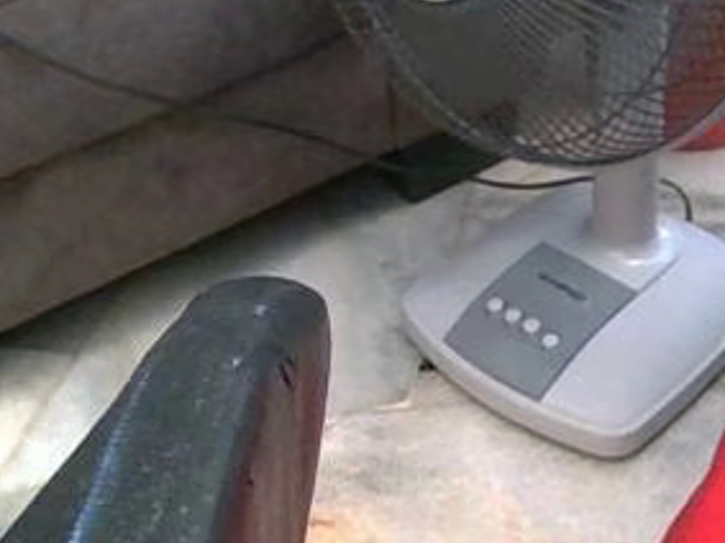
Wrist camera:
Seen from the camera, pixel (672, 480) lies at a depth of 29 inches.
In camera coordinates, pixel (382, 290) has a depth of 36 inches.
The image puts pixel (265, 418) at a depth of 3 inches.
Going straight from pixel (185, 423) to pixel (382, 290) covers 33 inches.
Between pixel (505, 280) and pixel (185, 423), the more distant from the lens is pixel (505, 280).
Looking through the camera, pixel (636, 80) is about 22 inches away.
